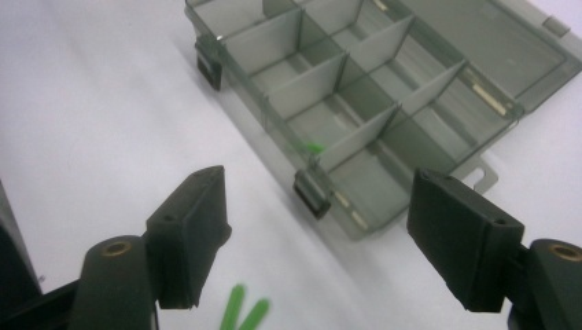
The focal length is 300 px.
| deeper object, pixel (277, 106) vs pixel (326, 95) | pixel (326, 95) |
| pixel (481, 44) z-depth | 25.9 cm |
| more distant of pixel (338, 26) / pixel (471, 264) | pixel (338, 26) |
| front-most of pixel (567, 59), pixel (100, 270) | pixel (100, 270) |
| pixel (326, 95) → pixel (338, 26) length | 7.0 cm |
